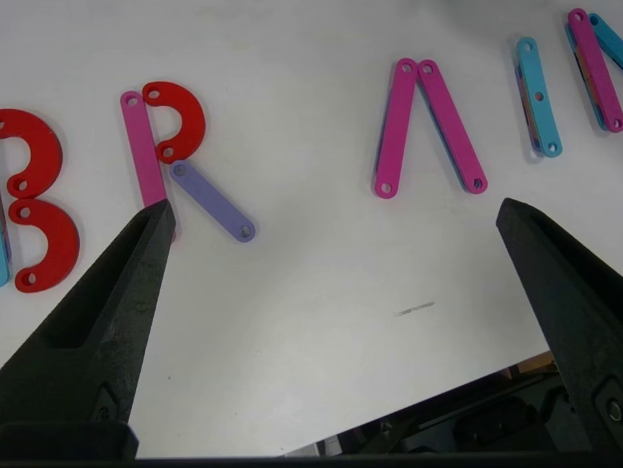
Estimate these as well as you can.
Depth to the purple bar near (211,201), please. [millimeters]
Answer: 338 millimeters
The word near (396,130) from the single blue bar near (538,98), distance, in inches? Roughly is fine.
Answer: 6 inches
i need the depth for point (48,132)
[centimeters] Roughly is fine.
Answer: 32 centimeters
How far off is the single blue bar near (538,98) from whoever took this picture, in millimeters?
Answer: 400 millimeters
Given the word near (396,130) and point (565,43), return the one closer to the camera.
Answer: the word near (396,130)
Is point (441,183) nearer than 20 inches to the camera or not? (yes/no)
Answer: yes
